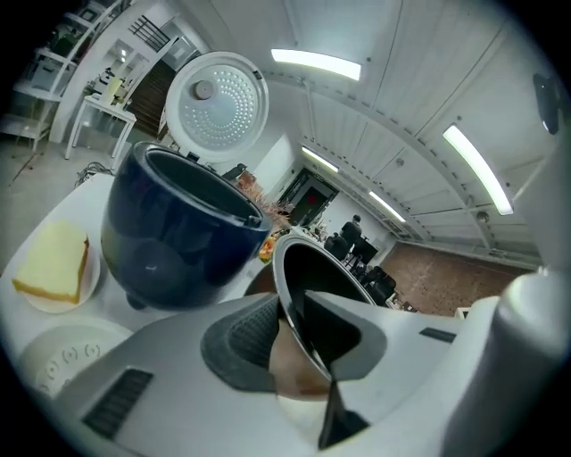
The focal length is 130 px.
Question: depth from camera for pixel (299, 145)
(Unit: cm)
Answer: roughly 383.0 centimeters

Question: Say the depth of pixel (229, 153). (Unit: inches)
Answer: roughly 13.0 inches

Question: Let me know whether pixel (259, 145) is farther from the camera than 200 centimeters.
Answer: yes

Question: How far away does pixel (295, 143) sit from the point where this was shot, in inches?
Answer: roughly 143.4 inches

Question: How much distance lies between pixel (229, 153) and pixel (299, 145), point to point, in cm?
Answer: roughly 425.1 centimeters

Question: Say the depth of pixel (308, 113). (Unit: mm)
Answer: roughly 2451 millimeters

